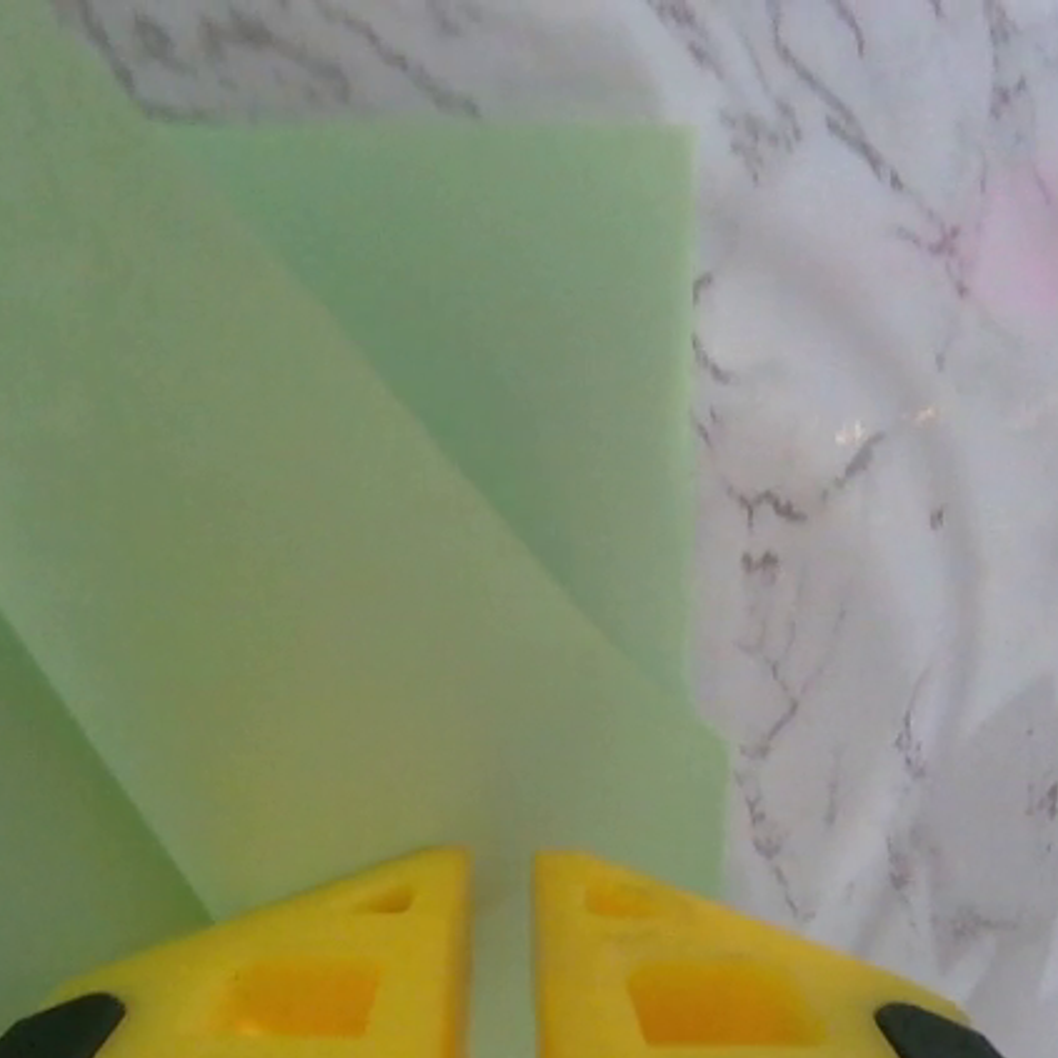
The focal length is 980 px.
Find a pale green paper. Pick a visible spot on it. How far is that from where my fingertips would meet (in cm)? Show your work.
Where the fingertips would meet: pixel (501, 901), depth ≈ 9.5 cm
Pale green paper: pixel (321, 664), depth ≈ 7.1 cm
Forward = object depth − fingertip depth = 7.1 − 9.5 = -2.4 cm
Right of the fingertips ≈ -1.3 cm
Down from the fingertips ≈ -2.5 cm
Straight-line distance = √(forward² + right² + down²) = √((-2.4)² + (-1.3)² + (-2.5)²) = 3.7 cm
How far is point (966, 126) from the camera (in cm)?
12.2
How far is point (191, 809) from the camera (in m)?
0.069
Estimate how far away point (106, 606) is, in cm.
6.1
